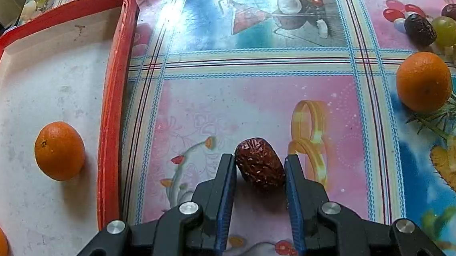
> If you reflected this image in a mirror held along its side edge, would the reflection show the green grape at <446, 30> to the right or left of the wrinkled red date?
left
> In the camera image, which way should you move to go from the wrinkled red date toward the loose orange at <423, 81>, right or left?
right
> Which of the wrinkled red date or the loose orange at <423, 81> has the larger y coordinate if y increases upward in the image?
the loose orange
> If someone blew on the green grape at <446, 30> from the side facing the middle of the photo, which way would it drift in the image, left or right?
right
